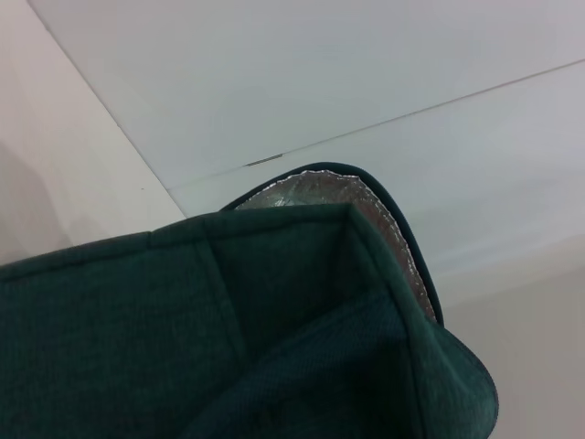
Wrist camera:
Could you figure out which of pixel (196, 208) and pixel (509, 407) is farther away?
Probably pixel (509, 407).
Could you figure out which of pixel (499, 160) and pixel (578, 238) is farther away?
Probably pixel (578, 238).
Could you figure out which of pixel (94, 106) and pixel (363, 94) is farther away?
Probably pixel (363, 94).
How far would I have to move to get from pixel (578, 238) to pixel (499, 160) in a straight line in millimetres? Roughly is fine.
Straight line: 451 millimetres.
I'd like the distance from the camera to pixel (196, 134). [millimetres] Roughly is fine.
Estimated at 567 millimetres.
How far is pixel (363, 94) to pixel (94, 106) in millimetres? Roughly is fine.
It comes to 256 millimetres.
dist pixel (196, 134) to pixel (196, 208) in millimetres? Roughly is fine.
Estimated: 152 millimetres.
